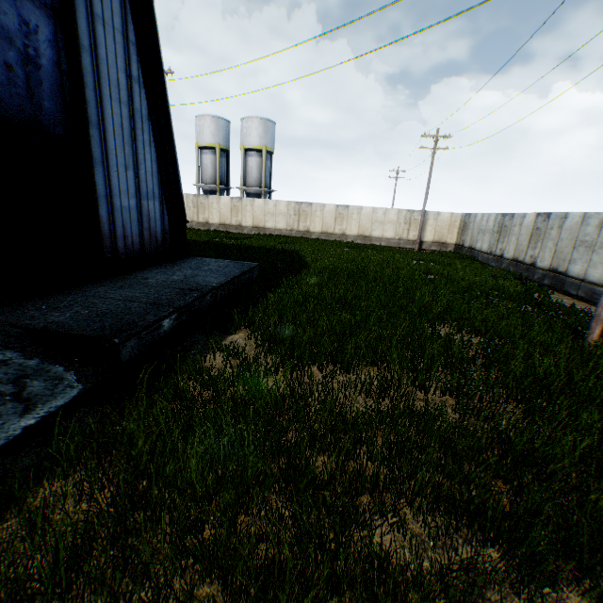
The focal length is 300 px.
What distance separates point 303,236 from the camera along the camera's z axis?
3067 cm

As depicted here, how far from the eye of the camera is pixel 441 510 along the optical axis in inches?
115

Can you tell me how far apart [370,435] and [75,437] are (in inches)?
138

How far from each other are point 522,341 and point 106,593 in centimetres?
833

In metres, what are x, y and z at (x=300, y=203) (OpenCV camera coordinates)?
(-0.14, -9.98, 30.55)

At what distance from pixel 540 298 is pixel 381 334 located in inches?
382

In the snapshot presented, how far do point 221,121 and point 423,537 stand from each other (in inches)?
1640

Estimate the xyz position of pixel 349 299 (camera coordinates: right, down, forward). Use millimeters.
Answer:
(1553, -77, 9844)

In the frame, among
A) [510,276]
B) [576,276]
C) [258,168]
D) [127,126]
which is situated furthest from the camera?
[258,168]

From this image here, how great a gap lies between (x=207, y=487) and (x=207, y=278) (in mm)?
7309

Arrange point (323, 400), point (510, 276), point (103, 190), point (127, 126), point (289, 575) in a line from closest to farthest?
1. point (289, 575)
2. point (323, 400)
3. point (103, 190)
4. point (127, 126)
5. point (510, 276)

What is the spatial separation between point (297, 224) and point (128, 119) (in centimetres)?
2261

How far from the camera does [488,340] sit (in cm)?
745

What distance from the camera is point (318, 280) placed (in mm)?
12289

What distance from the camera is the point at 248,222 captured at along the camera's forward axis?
31891mm

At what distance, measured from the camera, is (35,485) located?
9.55 feet

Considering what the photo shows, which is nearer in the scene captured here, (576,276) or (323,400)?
(323,400)

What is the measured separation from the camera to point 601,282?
12.3 metres

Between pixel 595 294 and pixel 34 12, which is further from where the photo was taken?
pixel 595 294

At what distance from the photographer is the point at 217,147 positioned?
36.0 m

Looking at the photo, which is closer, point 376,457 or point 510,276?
point 376,457

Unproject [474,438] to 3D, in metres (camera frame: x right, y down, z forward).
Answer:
(2.25, 1.78, 3.92)

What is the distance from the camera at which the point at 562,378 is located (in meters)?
5.44
